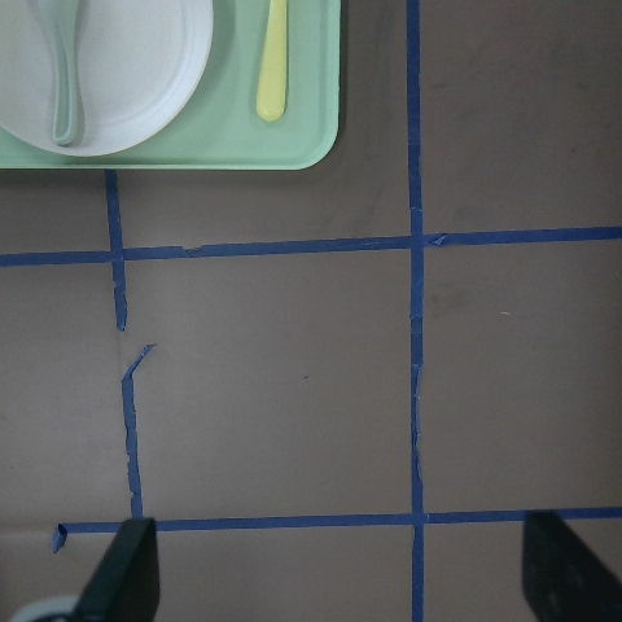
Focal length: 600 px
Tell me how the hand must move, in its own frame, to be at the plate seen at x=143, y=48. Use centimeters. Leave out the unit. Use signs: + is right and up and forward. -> (-13.0, 22.9, 32.9)
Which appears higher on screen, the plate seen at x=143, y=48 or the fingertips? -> the plate seen at x=143, y=48
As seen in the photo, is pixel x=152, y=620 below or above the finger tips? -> below
